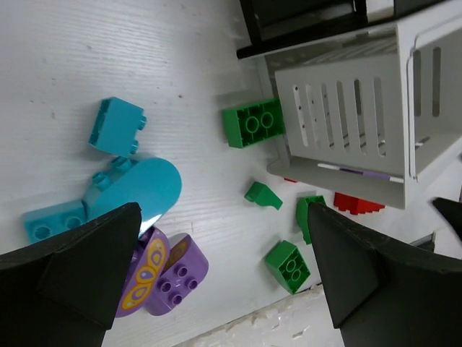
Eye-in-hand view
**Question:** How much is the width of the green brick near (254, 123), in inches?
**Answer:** Maybe 1.2 in.

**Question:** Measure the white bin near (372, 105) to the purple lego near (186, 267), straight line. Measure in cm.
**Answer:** 17.2 cm or so.

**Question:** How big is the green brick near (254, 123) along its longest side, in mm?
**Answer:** I'd guess 51 mm.

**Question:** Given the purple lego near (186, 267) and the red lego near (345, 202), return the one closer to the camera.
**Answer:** The purple lego, by the look of it.

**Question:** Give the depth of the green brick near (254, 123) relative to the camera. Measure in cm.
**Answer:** Its depth is about 23.3 cm.

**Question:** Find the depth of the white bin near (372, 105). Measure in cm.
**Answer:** 17.1 cm or so.

